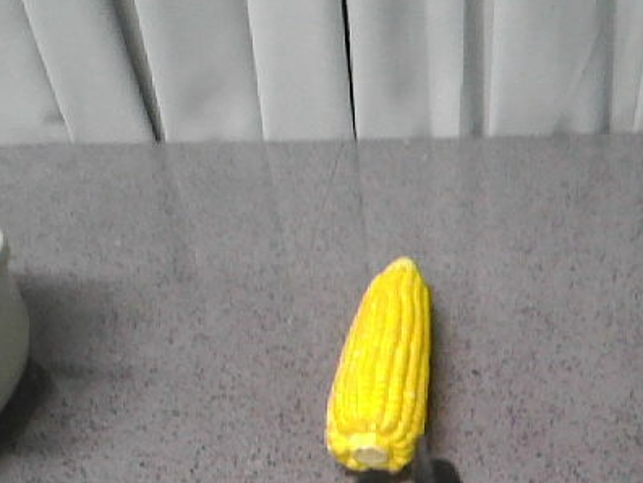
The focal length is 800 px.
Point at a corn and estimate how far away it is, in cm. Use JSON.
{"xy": [378, 394], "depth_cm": 40.1}
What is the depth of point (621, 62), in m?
0.724
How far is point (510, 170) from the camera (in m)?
0.708
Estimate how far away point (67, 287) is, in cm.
58.3
